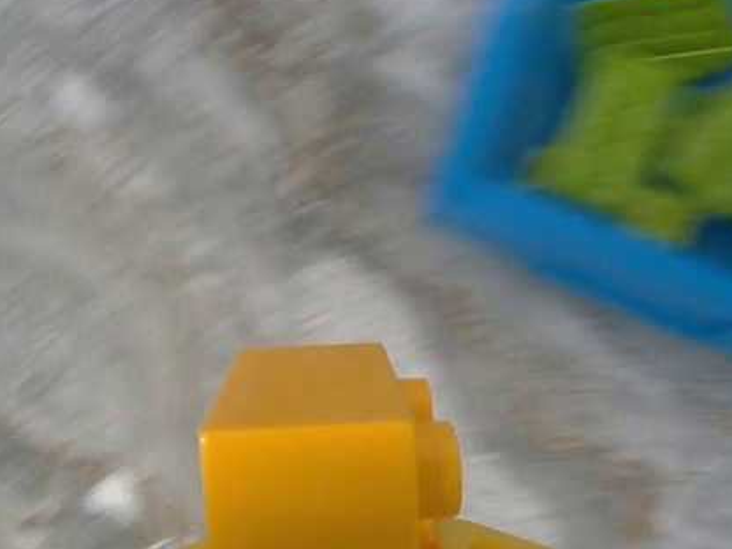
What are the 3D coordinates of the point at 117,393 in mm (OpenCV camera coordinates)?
(-101, 48, 273)

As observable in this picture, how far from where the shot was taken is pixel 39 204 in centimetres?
29.8

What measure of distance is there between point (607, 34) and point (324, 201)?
13.5 centimetres

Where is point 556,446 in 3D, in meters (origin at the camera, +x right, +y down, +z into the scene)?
(0.073, 0.066, 0.264)

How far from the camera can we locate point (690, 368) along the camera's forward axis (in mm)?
272

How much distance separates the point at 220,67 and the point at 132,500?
19.3 centimetres

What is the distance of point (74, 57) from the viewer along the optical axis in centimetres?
32.0

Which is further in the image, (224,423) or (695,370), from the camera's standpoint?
(695,370)

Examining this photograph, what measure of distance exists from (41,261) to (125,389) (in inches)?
2.75

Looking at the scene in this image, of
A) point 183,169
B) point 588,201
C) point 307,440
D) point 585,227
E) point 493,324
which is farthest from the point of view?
point 183,169

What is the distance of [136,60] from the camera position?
0.319 m

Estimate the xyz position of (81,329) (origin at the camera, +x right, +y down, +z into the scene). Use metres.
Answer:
(-0.119, 0.023, 0.281)

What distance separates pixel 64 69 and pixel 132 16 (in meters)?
0.041

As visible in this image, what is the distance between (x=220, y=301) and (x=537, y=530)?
0.153 metres

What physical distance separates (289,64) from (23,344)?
0.170 metres

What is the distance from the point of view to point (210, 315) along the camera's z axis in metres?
0.282

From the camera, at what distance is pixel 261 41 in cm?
32.0

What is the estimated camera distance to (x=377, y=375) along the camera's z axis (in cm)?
7.7

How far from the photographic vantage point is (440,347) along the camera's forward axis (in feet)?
0.907

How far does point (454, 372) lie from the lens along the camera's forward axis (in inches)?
10.76

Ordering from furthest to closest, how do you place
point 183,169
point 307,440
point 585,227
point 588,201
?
point 183,169 → point 588,201 → point 585,227 → point 307,440

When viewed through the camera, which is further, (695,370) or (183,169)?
(183,169)
